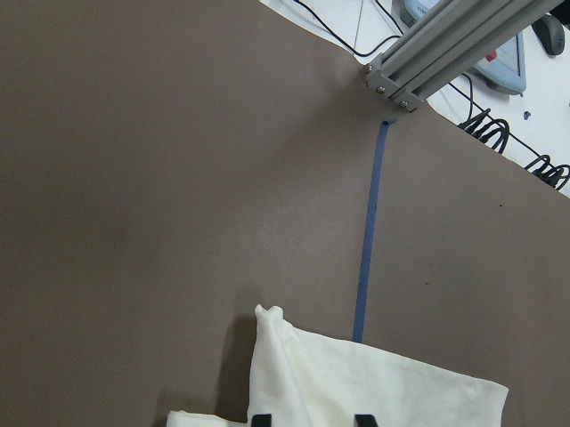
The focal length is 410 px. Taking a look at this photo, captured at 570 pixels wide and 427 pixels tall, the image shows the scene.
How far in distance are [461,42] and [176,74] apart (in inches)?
9.95

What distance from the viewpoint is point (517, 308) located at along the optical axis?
0.453 metres

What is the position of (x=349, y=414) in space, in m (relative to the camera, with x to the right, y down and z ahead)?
(0.046, 0.143, 0.299)

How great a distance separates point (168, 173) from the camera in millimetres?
307

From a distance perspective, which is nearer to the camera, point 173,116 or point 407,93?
point 173,116

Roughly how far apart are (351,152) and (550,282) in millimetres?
308

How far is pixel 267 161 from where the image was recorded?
0.353 meters

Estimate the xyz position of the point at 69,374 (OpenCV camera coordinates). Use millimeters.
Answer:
(-124, 92, 238)

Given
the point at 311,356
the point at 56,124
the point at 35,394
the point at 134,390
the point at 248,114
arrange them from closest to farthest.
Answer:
the point at 35,394 < the point at 134,390 < the point at 56,124 < the point at 311,356 < the point at 248,114

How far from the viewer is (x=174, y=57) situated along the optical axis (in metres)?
0.342

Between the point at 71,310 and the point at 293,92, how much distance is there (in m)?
0.264

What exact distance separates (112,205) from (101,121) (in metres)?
0.064

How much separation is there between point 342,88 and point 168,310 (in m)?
0.282

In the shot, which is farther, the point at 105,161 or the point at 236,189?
the point at 236,189

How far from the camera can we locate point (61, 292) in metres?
0.249

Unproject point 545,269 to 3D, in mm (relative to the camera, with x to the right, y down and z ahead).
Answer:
(317, 65, 503)

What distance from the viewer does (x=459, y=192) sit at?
46.7 centimetres

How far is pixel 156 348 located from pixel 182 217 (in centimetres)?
9.1

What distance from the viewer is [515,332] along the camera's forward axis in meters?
0.439

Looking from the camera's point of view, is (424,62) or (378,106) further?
(378,106)

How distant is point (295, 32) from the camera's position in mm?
420

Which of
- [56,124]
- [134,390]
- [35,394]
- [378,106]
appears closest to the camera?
[35,394]

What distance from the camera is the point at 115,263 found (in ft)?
0.883
